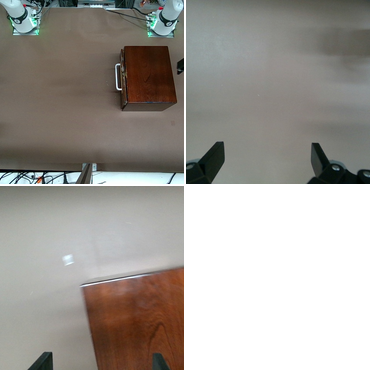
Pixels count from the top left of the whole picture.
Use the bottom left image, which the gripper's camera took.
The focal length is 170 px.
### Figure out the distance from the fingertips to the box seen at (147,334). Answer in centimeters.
23.4 centimetres

